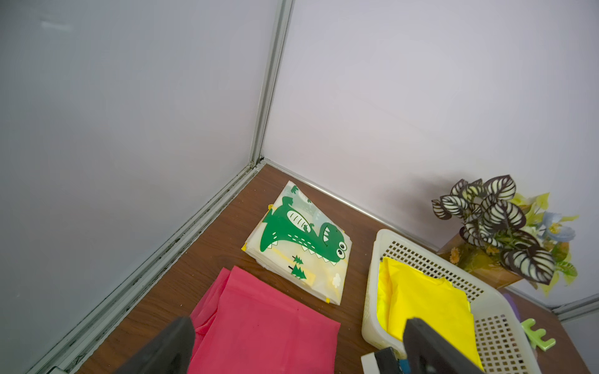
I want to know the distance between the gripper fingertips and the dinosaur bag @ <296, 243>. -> 381 millimetres
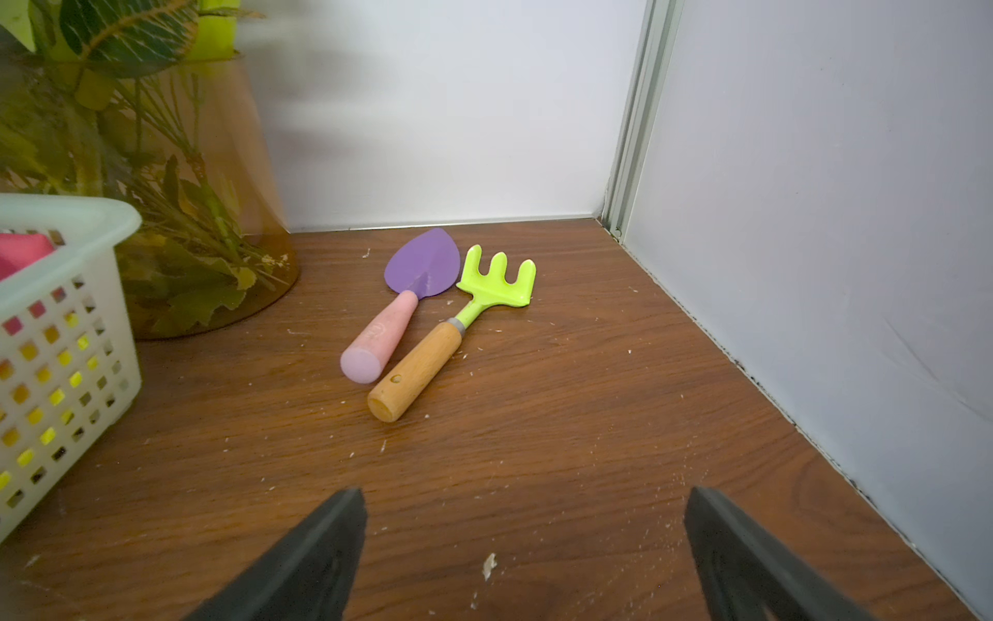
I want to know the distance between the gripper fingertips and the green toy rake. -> 152 millimetres
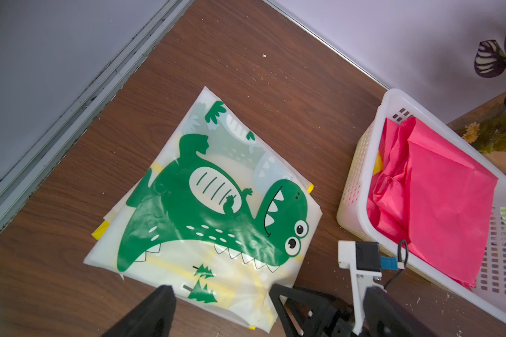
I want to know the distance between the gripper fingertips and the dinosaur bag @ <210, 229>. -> 148 millimetres
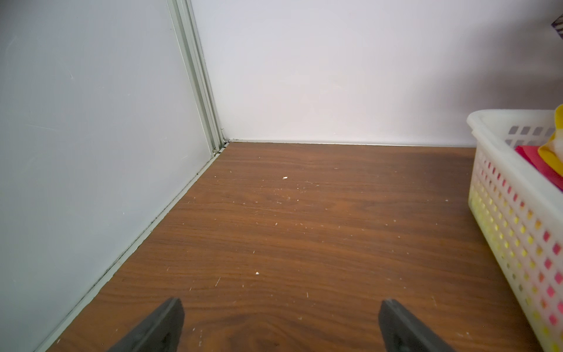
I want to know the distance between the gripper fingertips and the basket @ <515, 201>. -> 211 millimetres
